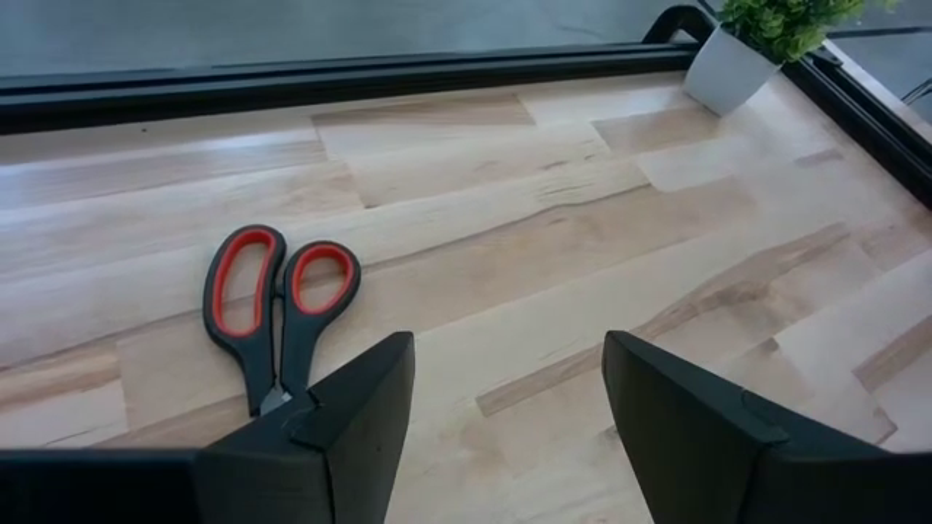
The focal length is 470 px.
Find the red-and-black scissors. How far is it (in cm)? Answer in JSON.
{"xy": [248, 344], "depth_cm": 22.1}
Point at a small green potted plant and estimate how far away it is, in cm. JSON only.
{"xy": [772, 29], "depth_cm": 39.8}
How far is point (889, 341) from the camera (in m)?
0.36
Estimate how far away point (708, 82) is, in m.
0.47
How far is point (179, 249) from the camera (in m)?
0.25
